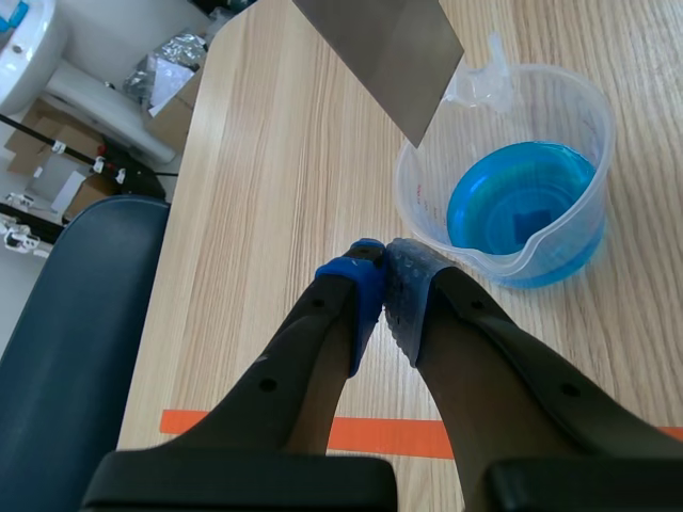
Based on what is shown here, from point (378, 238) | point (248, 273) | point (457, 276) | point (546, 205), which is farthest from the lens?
point (248, 273)

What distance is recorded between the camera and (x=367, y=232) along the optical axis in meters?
0.319

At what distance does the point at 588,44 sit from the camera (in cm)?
27.0

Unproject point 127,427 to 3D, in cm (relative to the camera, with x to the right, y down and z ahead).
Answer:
(-21.0, 15.8, 40.2)

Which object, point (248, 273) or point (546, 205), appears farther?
point (248, 273)

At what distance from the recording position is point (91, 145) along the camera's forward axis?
2023 millimetres

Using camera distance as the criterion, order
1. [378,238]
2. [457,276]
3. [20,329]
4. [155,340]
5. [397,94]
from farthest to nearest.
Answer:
[20,329]
[155,340]
[378,238]
[397,94]
[457,276]

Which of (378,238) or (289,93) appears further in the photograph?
(289,93)

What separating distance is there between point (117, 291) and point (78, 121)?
1940 mm

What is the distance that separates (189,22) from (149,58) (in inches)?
11.49

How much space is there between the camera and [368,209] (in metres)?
0.327

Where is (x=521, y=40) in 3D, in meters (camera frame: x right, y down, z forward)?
(0.128, -0.162, 0.301)

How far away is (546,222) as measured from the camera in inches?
9.28

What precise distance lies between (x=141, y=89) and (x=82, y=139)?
1.216 feet

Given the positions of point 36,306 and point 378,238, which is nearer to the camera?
point 378,238

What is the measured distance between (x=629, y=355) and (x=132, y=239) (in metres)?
0.489

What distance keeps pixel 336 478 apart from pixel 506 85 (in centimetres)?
20.5

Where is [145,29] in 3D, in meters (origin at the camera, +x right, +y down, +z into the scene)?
(-0.970, -1.142, 2.020)

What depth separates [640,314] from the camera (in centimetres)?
20.3

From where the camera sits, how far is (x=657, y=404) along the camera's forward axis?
0.616ft

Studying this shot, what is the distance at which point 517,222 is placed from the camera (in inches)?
9.64

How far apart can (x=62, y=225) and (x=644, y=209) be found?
72.72 inches

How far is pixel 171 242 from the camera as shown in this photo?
0.475 meters
